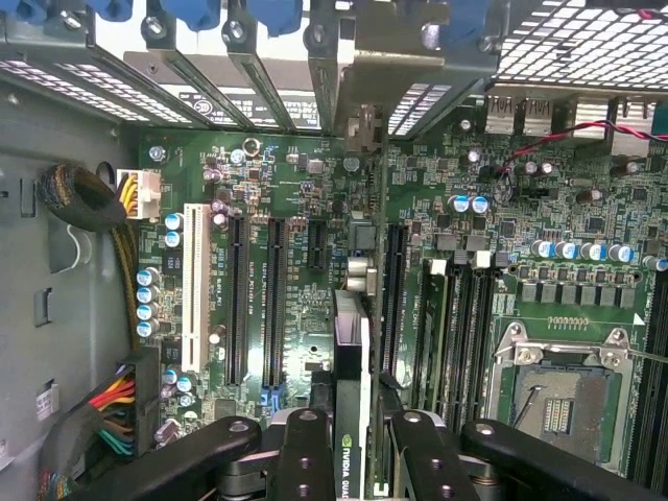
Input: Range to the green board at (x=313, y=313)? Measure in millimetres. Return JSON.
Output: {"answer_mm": 221}
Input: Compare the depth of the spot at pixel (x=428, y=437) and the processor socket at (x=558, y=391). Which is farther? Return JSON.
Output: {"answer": "processor socket at (x=558, y=391)"}
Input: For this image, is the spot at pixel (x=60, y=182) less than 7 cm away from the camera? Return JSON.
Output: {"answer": false}
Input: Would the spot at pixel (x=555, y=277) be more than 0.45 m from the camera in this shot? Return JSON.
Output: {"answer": false}
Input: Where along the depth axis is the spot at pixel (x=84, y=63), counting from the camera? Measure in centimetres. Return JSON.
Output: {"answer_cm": 11.4}
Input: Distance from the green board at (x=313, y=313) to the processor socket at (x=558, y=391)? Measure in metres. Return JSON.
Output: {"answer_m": 0.141}
